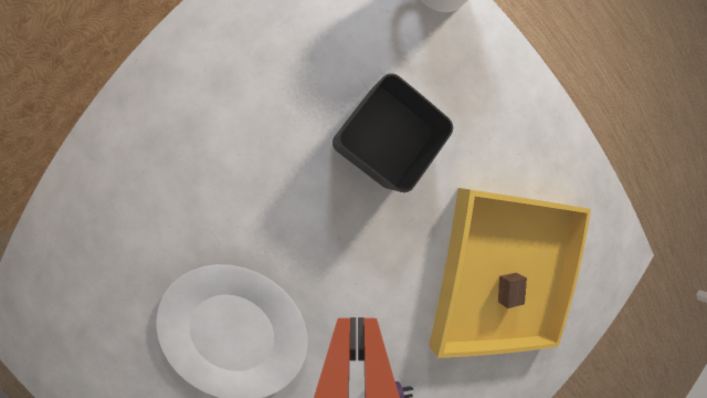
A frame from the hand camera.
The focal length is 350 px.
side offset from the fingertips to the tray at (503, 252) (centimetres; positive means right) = 20.2
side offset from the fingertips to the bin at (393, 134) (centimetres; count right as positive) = 4.3
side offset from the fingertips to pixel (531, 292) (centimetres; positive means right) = 26.3
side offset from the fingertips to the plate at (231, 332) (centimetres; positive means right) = -15.7
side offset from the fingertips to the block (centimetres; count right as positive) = 20.9
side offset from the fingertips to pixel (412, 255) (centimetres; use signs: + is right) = 7.0
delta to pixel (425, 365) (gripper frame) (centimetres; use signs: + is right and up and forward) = [9.9, -29.8, 22.4]
